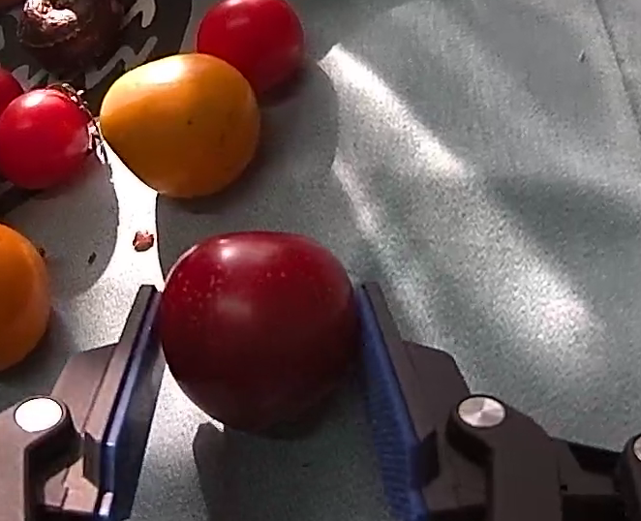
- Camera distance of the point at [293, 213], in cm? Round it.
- 15 cm
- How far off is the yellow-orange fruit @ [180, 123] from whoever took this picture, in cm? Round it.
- 14 cm
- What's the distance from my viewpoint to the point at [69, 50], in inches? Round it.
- 7 in
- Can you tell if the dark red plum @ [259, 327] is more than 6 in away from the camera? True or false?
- false
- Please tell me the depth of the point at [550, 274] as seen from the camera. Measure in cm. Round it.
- 13 cm
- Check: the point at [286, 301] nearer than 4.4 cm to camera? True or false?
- false
